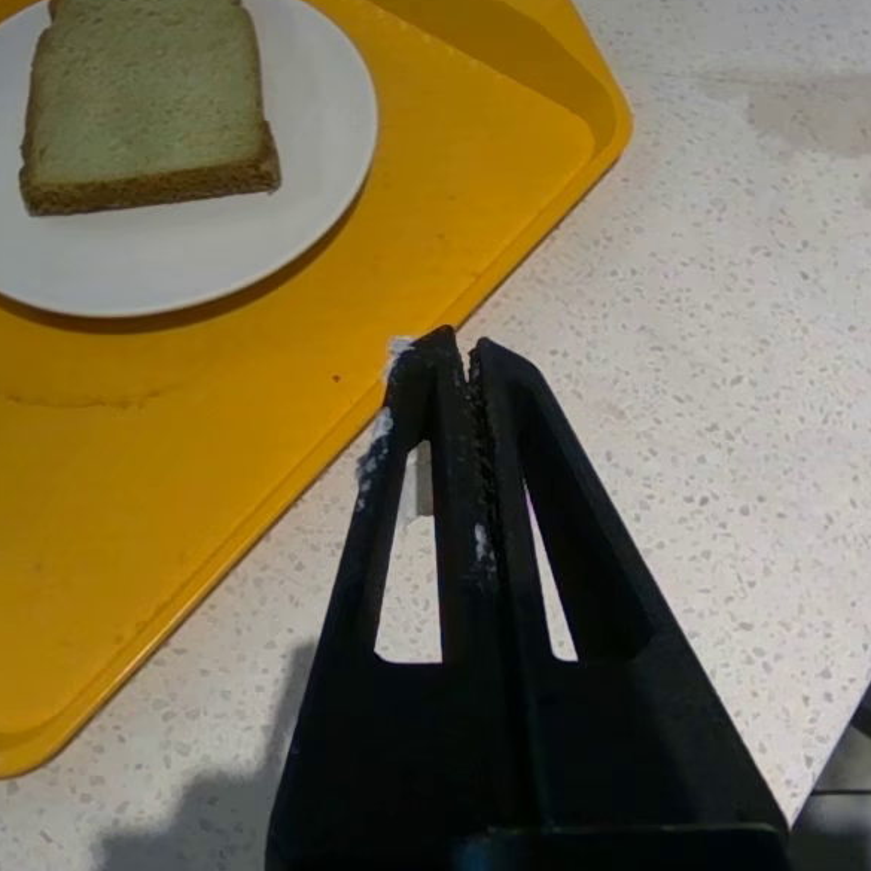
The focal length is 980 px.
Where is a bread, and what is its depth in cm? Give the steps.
Location: (148, 84)
Endpoints: (28, 96), (261, 65)
Span in pixels = sqrt((261 - 28)^2 + (96 - 65)^2) = 235 px
Actual span: about 10.3 cm
Distance = focal length * actual span / span in pixels = 980 * 10.3 / 235 = 43.0 cm
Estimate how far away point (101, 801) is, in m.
0.31
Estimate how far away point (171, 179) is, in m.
0.41
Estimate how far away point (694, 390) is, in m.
0.38
